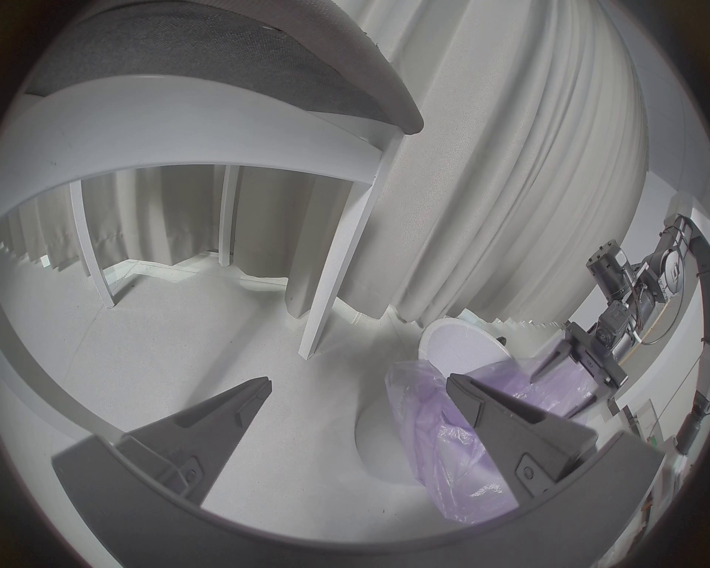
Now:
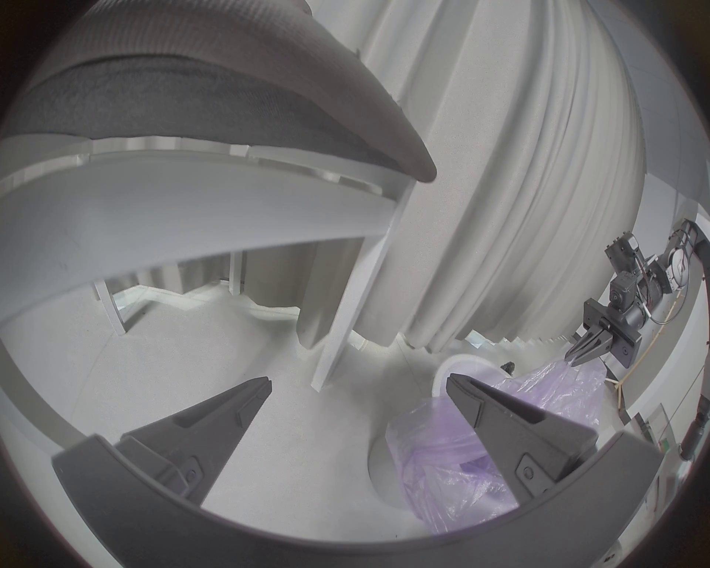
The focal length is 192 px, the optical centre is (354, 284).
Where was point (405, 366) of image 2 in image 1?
[396, 339]
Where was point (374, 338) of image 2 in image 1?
[364, 310]
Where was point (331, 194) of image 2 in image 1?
[305, 122]
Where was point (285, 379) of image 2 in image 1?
[273, 348]
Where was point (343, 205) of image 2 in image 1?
[319, 137]
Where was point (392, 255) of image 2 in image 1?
[383, 223]
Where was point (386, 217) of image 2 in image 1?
[371, 166]
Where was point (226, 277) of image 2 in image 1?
[216, 249]
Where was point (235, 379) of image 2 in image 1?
[222, 347]
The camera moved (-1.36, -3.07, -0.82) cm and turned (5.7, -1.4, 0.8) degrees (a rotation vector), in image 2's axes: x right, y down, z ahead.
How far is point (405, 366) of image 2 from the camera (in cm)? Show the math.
In image 1: (396, 339)
Lens distortion: small
Corrected for the turn = (396, 339) rotated by (-5.7, 1.4, -0.8) degrees = (403, 360)
Parallax in y = 360 - 366 = -6 px, too small to triangulate
Depth by eye ≈ 53.5 cm
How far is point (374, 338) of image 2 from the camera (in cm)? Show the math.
In image 1: (364, 310)
Lens distortion: small
Corrected for the turn = (364, 310) rotated by (-5.7, 1.4, -0.8) degrees = (369, 330)
Parallax in y = 330 - 338 = -8 px, too small to triangulate
Depth by eye ≈ 53.5 cm
